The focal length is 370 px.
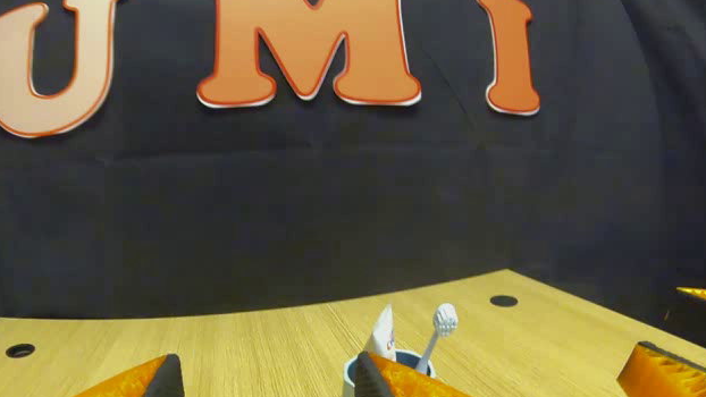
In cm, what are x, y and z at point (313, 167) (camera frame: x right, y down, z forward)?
(-5.0, -4.6, 46.9)

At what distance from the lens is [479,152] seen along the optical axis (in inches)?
21.72

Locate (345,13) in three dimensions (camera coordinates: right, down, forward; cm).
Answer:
(0.6, -29.0, 44.3)

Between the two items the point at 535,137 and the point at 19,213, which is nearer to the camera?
the point at 19,213

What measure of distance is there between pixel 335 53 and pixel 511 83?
326 mm

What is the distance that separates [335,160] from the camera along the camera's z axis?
0.478 m

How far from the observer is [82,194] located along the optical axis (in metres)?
0.373

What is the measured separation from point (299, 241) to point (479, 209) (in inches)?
11.59

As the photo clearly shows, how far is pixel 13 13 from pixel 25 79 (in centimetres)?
15.7

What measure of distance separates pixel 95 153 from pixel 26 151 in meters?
0.115

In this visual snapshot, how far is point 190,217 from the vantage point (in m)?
0.422

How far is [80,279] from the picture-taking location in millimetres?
387

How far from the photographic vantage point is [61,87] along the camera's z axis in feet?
1.120

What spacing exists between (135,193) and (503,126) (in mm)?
573

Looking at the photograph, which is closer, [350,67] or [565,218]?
[350,67]

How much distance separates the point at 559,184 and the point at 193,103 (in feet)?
2.171

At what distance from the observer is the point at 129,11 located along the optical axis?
361 millimetres

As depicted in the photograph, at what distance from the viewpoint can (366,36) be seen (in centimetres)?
45.7

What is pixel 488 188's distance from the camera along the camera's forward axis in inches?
22.24

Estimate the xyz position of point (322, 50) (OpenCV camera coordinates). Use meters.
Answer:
(-0.029, -0.220, 0.439)

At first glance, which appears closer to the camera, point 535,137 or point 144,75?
point 144,75
